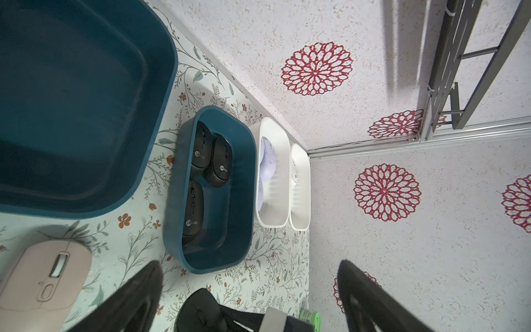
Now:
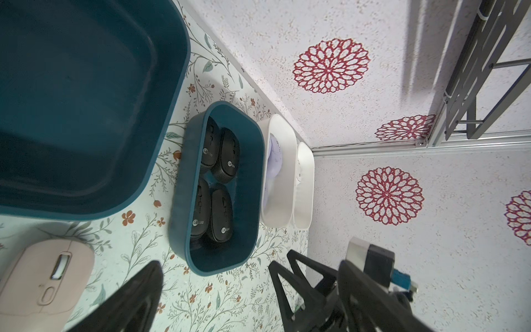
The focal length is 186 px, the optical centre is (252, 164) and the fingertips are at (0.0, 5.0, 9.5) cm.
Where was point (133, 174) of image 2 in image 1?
[126, 176]
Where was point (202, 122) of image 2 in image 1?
[192, 125]
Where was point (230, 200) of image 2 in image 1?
[224, 202]
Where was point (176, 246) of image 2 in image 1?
[171, 247]
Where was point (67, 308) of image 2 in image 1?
[66, 305]
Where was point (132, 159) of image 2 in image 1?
[125, 163]
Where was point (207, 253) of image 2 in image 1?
[202, 253]
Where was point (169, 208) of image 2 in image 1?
[163, 211]
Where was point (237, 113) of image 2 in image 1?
[226, 116]
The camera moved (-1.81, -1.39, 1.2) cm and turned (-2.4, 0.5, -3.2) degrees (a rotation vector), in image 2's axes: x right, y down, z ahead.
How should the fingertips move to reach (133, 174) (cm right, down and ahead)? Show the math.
In image 1: (126, 176)
Lens distortion: small
Corrected for the turn = (126, 176) rotated by (2.4, -0.5, 3.2) degrees = (123, 161)
Shift in y = 161 - 174 = -13 px
Pixels from centre = 161 - 164 = -3 px
Depth = (focal length * move down - pixels from centre * move ahead) / shift = (186 * (-1.39) - (-3) * 1.2) / (-13) = (-258.54 - (-3.6)) / (-13) = -254.94 / (-13) = 19.6 cm
Right of the camera = (x - centre x) * depth / focal length = (133 - 252) * 19.6 / 186 = -12.5 cm
Down from the camera = (y - centre y) * depth / focal length = (174 - 164) * 19.6 / 186 = 1.1 cm
From the fingertips = (right, down, depth) - fingertips = (-12.5, 1.1, 19.6) - (0.0, 5.0, 9.5) = (-12.5, -3.9, 10.1) cm
Would closing now pinch that exact spot? no
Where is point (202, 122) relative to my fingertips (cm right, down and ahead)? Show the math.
In image 1: (192, 125)
Lens distortion: small
Corrected for the turn = (192, 125) rotated by (2.4, -0.5, 3.2) degrees = (192, 113)
Shift in x = 192 - 202 = -10 px
Pixels from centre = 192 - 252 = -60 px
Depth = (focal length * move right - pixels from centre * move ahead) / shift = (186 * (-1.81) - (-60) * 1.2) / (-10) = (-336.66 - (-72)) / (-10) = -264.66 / (-10) = 26.5 cm
Right of the camera ~ -7.2 cm
Down from the camera ~ -5.6 cm
From the fingertips = (right, down, depth) - fingertips = (-7.2, -5.6, 26.5) - (0.0, 5.0, 9.5) = (-7.2, -10.6, 17.0) cm
Would closing now pinch that exact spot? no
